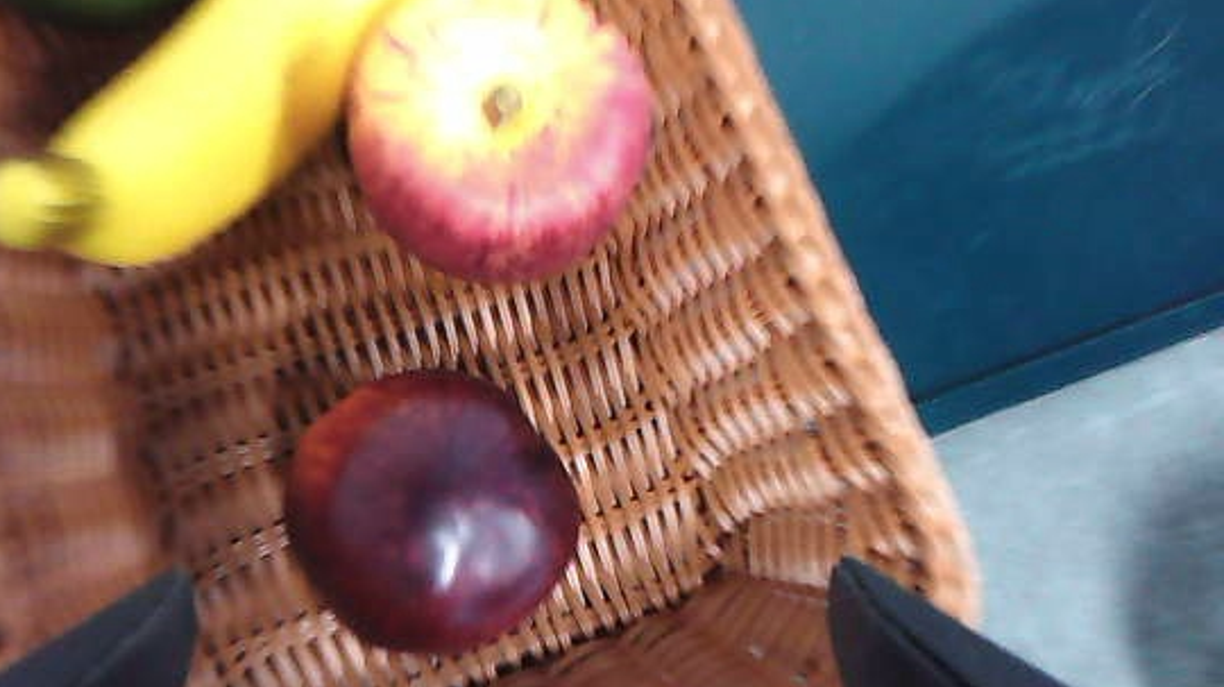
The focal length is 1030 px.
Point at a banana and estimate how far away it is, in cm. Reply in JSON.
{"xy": [261, 39], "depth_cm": 23.3}
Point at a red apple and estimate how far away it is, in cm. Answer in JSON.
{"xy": [499, 119], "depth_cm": 22.0}
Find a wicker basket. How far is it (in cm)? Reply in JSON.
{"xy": [771, 323], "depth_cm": 24.5}
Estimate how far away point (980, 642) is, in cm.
9.8
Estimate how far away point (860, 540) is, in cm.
23.4
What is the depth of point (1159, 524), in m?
0.31
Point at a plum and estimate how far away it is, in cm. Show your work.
Position in the image: (434, 511)
Endpoints: (342, 402), (516, 626)
Size in pixels = √((516 - 342)² + (626 - 402)²) = 284 px
Real size ≈ 5.7 cm
Distance from the camera = focal length × real size / size in pixels = 1030 × 5.7 / 284 = 20.7 cm
